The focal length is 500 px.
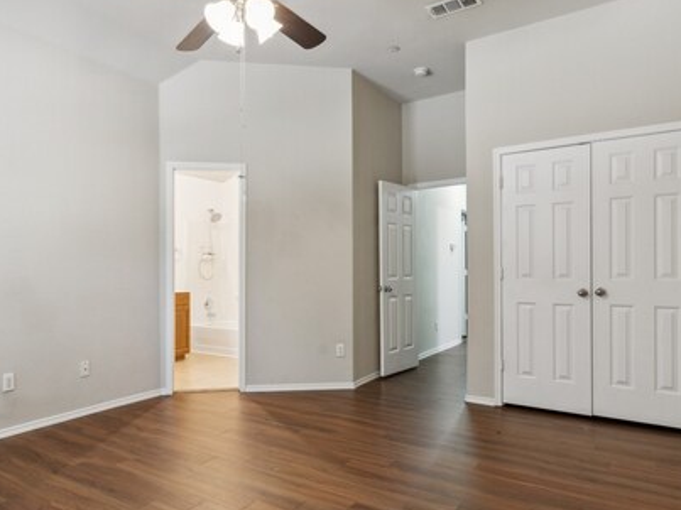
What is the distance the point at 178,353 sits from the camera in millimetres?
6239

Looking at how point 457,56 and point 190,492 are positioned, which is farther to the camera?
point 457,56

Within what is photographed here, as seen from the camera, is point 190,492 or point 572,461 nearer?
point 190,492

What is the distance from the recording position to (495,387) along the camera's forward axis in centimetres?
437

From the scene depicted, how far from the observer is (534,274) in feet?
14.0

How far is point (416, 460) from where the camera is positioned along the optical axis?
309cm

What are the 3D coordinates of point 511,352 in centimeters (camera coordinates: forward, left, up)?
(433, -135, -80)

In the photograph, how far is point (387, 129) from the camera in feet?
18.7

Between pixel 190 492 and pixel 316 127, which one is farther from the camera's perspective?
pixel 316 127

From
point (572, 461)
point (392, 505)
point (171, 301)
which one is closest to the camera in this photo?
point (392, 505)

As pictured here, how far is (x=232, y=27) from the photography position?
8.09 feet

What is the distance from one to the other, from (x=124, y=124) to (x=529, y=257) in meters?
3.56

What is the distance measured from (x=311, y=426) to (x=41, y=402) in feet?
6.68

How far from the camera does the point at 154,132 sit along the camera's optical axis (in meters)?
4.41

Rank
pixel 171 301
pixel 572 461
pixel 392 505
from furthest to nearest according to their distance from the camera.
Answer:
pixel 171 301 > pixel 572 461 > pixel 392 505

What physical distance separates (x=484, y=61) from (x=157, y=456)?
3.97 meters

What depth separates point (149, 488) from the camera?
99.0 inches

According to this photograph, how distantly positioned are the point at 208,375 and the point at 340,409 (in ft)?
6.17

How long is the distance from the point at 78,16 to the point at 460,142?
3.95 metres

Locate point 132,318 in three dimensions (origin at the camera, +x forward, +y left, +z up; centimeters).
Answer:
(420, 185, -56)

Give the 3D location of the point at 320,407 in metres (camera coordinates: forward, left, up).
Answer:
(4.17, 0.19, -1.27)

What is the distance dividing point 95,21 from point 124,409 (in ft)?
10.1

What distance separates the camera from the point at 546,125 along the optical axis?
422 centimetres
